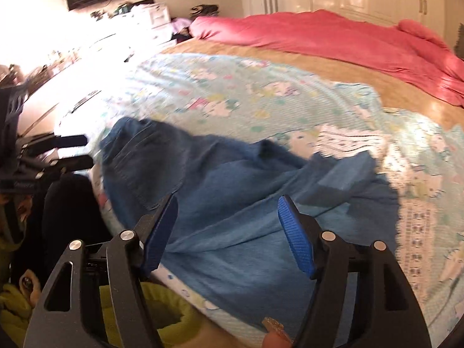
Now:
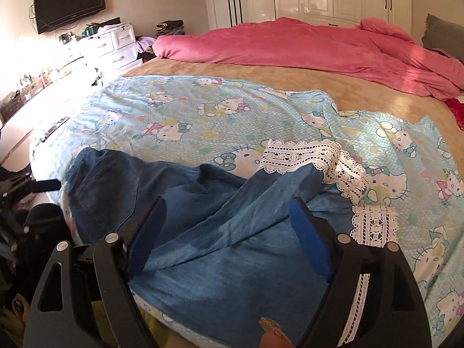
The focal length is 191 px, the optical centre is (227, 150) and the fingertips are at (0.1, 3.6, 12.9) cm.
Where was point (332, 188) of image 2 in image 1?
[382, 178]
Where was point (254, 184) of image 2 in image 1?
[316, 165]
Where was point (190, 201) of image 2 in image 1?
[250, 177]
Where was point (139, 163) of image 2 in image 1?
[186, 136]
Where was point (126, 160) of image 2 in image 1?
[173, 132]
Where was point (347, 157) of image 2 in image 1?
[396, 150]
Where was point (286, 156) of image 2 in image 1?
[341, 142]
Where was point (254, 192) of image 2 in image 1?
[317, 173]
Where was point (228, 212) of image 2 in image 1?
[290, 191]
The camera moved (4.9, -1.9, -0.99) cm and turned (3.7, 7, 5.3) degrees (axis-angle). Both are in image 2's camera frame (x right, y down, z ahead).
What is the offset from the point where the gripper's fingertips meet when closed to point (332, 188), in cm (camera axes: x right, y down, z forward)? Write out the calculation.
In image 1: (382, 178)
Lens distortion: too large to triangulate
Depth by eye ≈ 22.8 cm
Right of the camera ≈ 14.2 cm
Down from the camera ≈ 5.2 cm
Offset = (right, down, depth) - fingertips = (14.2, 5.2, 22.8) - (0.1, 3.6, 12.9) = (14.1, 1.6, 9.9) cm
Would closing now pinch that exact spot? no
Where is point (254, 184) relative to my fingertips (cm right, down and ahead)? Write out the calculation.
In image 1: (316, 165)
Lens distortion: too large to triangulate
Depth by eye ≈ 24.4 cm
Right of the camera = (x - centre x) × depth / focal length = (254 - 227) × 24.4 / 191 = 3.4 cm
Down from the camera = (y - centre y) × depth / focal length = (184 - 150) × 24.4 / 191 = 4.3 cm
Offset = (right, down, depth) - fingertips = (3.4, 4.3, 24.4) - (0.1, 3.6, 12.9) = (3.3, 0.7, 11.5) cm
Would closing now pinch that exact spot? no
